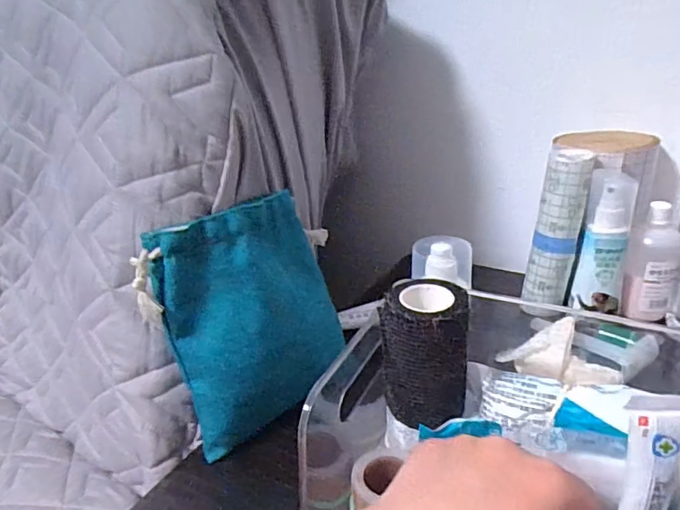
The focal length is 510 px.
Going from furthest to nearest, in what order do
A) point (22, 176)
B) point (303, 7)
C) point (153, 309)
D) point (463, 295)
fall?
point (22, 176) > point (303, 7) > point (153, 309) > point (463, 295)

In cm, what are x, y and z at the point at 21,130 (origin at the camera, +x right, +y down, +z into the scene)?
(-32.8, -12.8, 51.9)

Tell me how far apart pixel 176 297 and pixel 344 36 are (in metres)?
0.290

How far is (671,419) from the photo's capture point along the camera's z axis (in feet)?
0.715

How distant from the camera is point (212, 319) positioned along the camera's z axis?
347mm

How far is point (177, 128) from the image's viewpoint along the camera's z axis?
1.146 feet

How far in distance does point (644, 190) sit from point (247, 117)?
35.3 cm

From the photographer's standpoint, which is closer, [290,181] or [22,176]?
[290,181]

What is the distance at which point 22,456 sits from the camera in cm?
49.9

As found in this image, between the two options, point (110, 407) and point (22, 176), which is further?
point (22, 176)

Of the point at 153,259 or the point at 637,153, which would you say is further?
the point at 637,153

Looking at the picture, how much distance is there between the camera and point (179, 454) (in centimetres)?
38.0

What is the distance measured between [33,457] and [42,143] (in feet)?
1.010

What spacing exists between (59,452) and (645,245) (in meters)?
0.586

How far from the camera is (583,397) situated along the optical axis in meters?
0.264

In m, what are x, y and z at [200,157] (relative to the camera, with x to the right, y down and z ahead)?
(-0.098, -0.068, 0.357)

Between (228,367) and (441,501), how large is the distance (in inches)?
7.58

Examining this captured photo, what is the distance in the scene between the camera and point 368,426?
33.6 centimetres

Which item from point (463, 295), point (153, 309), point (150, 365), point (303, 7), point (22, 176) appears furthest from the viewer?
point (22, 176)

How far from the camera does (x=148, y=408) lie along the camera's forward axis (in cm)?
37.2

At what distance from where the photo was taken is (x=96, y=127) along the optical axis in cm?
37.3

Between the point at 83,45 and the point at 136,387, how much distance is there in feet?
0.858

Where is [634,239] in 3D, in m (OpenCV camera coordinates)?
(0.254, -0.013, 0.453)
